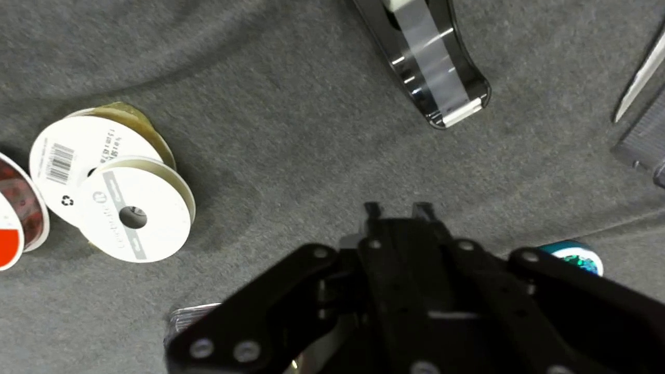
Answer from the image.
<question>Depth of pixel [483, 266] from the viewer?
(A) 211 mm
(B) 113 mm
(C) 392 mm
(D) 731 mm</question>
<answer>(B) 113 mm</answer>
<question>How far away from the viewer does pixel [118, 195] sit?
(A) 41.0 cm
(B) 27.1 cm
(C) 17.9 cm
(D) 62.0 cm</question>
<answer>(B) 27.1 cm</answer>
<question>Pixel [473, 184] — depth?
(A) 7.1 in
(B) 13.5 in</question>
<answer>(B) 13.5 in</answer>
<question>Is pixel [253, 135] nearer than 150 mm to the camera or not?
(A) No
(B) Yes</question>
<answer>(A) No</answer>
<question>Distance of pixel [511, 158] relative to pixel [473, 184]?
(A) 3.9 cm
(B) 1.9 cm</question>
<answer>(A) 3.9 cm</answer>
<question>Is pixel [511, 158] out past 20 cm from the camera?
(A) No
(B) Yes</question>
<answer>(B) Yes</answer>
